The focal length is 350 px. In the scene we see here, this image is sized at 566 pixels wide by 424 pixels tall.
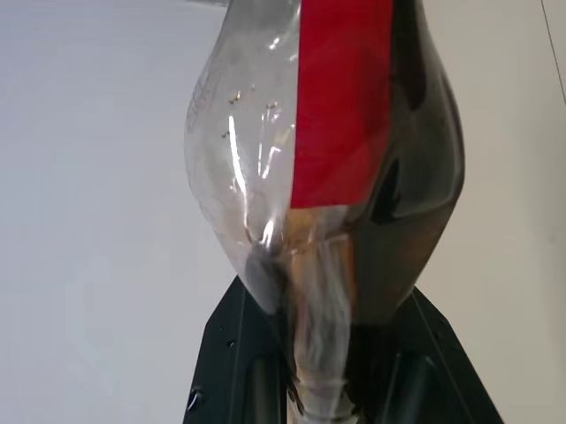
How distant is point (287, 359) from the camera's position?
0.063 metres

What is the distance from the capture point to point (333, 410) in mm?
67

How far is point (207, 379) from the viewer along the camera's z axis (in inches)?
2.25

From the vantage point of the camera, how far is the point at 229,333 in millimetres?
65

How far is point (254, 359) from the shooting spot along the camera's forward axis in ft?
0.199

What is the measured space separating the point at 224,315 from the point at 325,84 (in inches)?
1.86

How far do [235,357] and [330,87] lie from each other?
0.159ft

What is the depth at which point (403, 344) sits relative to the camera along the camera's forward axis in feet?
0.210

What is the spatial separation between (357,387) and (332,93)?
0.179 feet

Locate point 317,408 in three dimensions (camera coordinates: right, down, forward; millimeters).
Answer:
(7, 38, 67)

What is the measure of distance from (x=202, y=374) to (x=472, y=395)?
45mm

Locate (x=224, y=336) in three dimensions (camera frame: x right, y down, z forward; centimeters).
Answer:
(-1.1, 2.3, 6.4)

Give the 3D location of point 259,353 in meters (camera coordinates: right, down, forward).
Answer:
(-0.004, 0.025, 0.062)

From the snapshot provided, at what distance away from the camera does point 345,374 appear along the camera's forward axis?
64 millimetres

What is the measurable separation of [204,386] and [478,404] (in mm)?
45

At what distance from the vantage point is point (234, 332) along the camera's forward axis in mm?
65

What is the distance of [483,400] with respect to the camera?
5.7 cm
